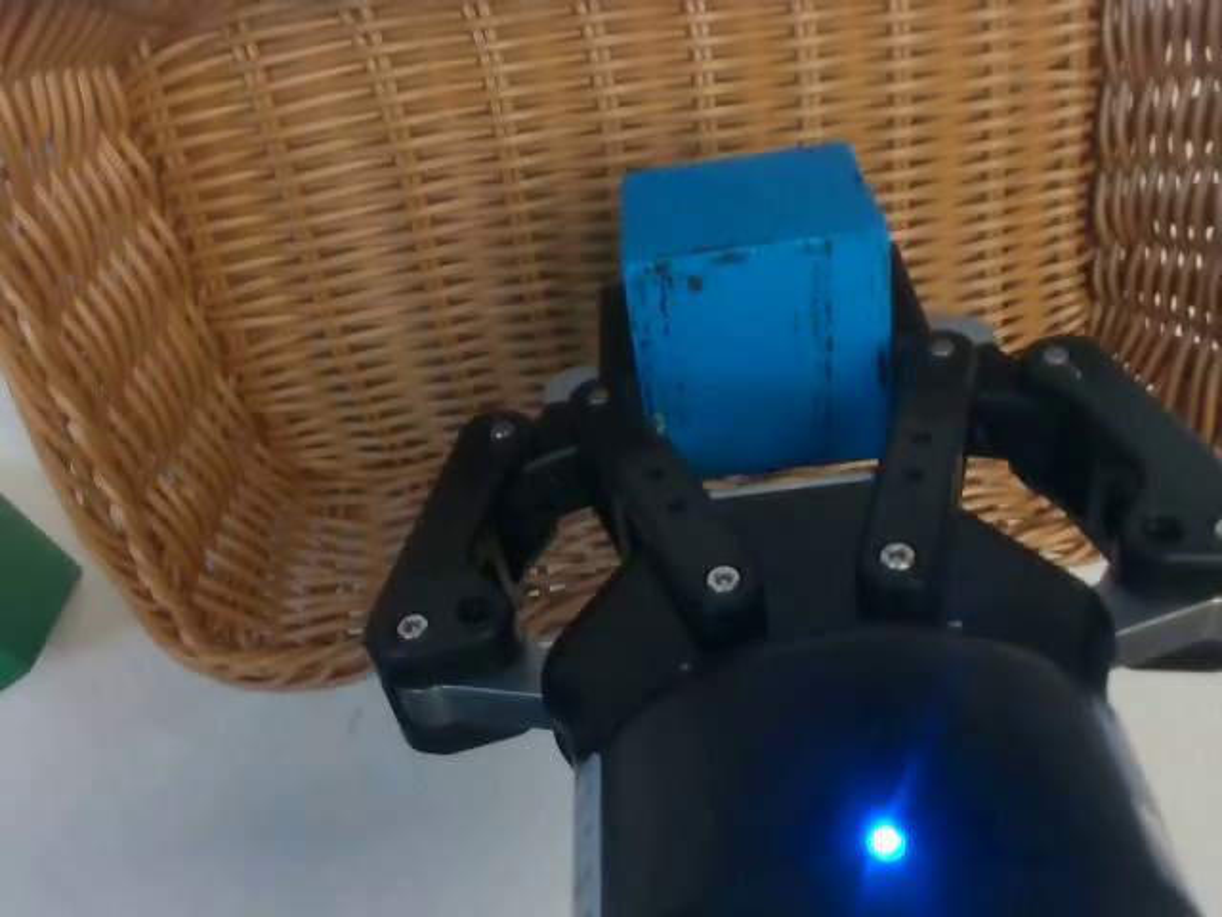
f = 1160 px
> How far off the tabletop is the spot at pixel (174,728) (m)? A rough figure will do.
0.00 m.
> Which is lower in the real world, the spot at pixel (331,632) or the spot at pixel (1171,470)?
The spot at pixel (331,632).
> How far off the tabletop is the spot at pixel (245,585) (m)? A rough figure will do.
0.04 m.
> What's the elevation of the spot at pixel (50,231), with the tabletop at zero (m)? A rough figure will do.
0.04 m.
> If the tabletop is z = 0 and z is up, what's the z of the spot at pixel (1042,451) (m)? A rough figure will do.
0.15 m.
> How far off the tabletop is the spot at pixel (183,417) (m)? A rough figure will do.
0.03 m.
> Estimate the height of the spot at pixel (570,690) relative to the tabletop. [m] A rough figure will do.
0.20 m.
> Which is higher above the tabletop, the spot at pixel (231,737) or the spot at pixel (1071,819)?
The spot at pixel (1071,819).
